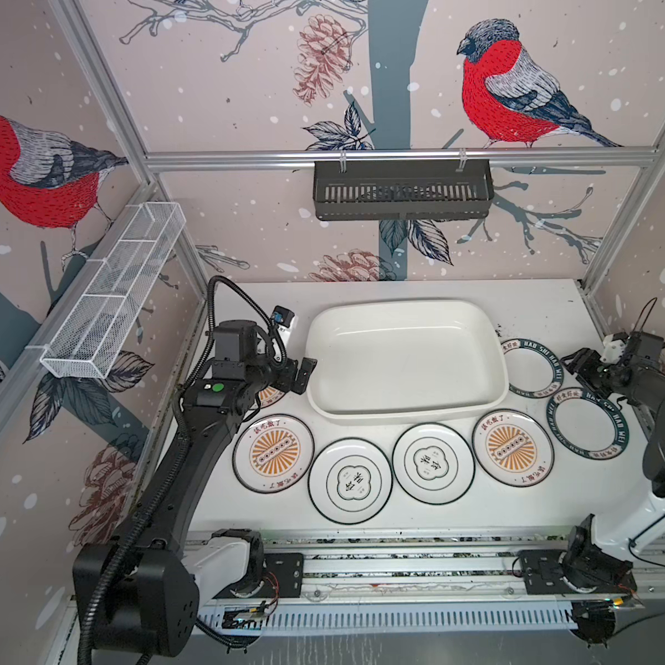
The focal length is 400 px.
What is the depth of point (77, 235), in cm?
77.3
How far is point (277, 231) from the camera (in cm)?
113.2
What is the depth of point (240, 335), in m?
0.608
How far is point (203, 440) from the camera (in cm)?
50.4
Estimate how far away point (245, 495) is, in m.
0.842
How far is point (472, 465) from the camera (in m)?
0.866
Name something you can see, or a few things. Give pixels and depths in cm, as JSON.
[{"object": "black hanging wire basket", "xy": [343, 190], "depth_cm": 95.4}, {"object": "aluminium front rail", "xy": [448, 568], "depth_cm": 76.5}]
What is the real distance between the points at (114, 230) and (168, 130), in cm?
26.5
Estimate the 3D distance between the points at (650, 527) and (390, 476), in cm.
46.1
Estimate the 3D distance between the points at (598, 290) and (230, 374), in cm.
112.2
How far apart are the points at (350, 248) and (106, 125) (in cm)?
63.3
